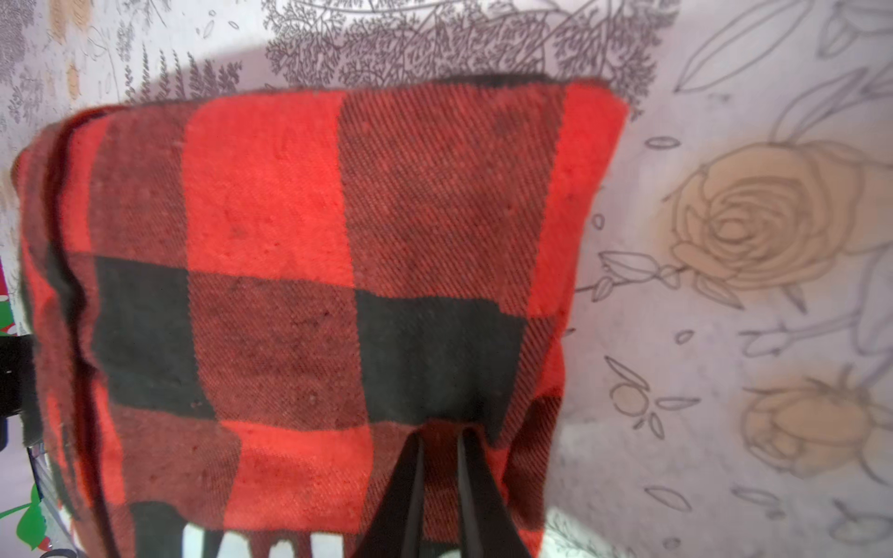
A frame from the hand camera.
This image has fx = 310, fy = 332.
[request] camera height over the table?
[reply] approx. 83 millimeters
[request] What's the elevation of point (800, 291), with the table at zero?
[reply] approx. 0 millimeters
